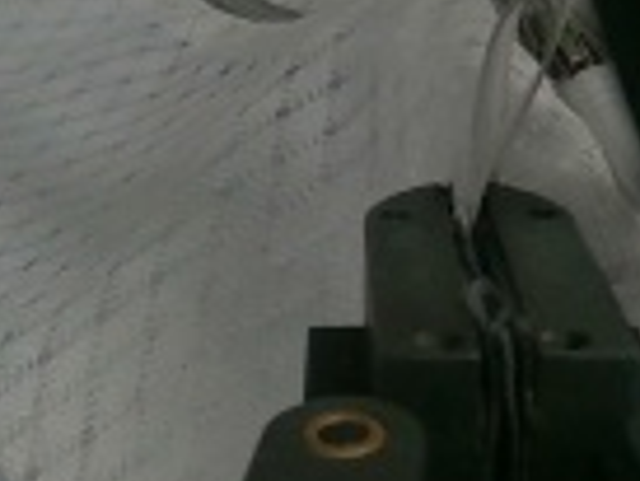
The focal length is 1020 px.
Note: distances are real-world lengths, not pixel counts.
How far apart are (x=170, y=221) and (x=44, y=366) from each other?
32mm

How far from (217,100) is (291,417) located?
117mm

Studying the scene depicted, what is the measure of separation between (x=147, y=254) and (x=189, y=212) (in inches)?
0.40

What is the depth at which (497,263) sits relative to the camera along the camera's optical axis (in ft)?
0.309

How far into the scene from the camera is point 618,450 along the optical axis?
2.82 inches

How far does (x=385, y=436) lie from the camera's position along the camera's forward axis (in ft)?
0.238

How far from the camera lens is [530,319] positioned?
82mm

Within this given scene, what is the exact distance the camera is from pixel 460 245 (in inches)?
4.01

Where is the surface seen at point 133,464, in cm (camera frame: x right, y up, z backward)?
(-2.6, -3.2, -14.7)

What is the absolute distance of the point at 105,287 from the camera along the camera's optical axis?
16.9 centimetres

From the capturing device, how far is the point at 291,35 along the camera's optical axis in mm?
188

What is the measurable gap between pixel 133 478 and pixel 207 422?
0.046 ft

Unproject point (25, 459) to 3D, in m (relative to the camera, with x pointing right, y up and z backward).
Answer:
(-0.042, -0.031, -0.148)

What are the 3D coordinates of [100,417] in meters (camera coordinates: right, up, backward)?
(-0.032, -0.026, -0.153)

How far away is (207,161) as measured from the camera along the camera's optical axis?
0.587 feet

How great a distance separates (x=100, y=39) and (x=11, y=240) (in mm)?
43

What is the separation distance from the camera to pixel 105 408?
15.5 cm
